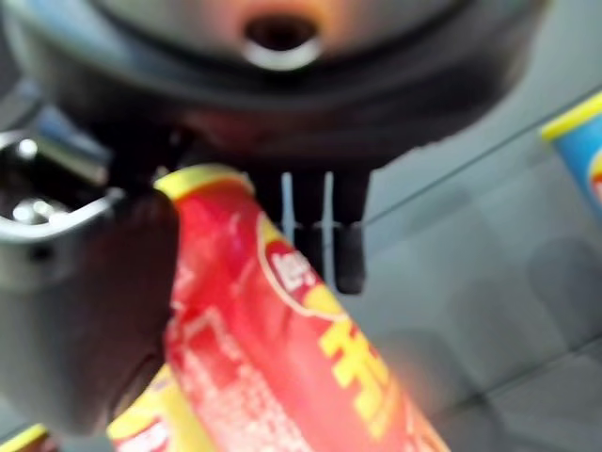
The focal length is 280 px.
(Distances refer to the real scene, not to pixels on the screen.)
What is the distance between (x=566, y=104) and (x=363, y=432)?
392mm

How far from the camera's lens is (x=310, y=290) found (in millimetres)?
83

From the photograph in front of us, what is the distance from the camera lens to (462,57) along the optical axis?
0.159ft

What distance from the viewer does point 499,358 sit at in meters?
0.290

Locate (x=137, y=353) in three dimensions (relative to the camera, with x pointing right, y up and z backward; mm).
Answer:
(-44, -32, -77)

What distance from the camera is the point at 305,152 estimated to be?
7.3 cm

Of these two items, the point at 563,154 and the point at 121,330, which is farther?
the point at 563,154

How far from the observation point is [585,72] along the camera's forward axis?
0.293m

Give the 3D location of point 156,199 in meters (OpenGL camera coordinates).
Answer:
(-0.032, 0.008, -0.063)

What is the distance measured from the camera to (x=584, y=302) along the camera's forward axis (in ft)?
0.909

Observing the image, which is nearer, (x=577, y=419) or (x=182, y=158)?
(x=182, y=158)

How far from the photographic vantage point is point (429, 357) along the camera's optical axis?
30.4cm

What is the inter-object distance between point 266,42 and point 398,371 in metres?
0.337

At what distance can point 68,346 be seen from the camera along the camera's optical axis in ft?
0.216

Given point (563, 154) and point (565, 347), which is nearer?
point (563, 154)

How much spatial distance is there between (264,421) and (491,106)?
9.5 centimetres

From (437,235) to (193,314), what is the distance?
29.6cm
